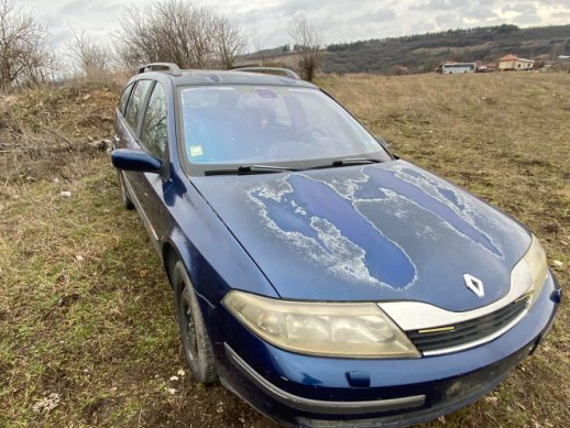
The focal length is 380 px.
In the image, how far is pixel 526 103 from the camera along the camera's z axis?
510 inches

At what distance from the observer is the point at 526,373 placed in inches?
86.0

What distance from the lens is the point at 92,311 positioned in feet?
8.48

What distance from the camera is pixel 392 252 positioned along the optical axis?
1605 millimetres

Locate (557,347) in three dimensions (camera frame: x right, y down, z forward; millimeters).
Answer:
(1710, 847, 2399)

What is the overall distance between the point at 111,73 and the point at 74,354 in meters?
12.8

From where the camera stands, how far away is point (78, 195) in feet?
15.8

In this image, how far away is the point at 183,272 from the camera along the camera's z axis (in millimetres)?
1962

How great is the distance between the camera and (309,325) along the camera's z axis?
134cm

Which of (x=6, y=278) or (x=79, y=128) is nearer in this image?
(x=6, y=278)

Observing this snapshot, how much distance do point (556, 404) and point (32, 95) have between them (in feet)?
42.8

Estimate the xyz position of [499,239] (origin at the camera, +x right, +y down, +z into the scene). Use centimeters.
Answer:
(102, 13, 185)

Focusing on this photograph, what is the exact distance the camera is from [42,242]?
3517 millimetres

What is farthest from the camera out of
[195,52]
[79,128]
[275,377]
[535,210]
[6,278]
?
[195,52]

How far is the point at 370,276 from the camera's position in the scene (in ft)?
4.82

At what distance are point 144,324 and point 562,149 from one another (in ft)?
26.5

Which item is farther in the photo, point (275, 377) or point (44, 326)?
point (44, 326)

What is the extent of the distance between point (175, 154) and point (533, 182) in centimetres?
522

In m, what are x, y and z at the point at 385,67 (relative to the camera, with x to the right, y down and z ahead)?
(15.30, -22.10, 61.60)

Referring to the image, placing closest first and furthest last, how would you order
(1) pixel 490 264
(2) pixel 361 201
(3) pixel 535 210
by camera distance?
(1) pixel 490 264, (2) pixel 361 201, (3) pixel 535 210

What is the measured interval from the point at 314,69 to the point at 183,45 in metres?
7.61

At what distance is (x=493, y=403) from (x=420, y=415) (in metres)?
0.85

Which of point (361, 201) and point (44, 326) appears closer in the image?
point (361, 201)
